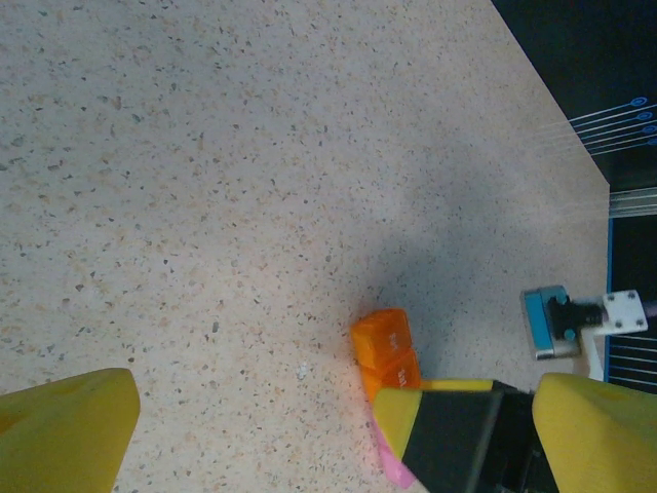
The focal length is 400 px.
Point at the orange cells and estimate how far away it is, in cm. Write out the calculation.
Pixel: (385, 344)
Edges: (375, 312), (388, 363)
Size in pixels = sqrt((388 - 375)**2 + (363 - 312)**2) = 53 px
Real size ~ 3.4 cm
Depth = focal length * real size / size in pixels = 400 * 3.4 / 53 = 25.7 cm
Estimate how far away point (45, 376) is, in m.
0.15
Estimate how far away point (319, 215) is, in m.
0.25
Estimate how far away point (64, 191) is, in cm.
16.1
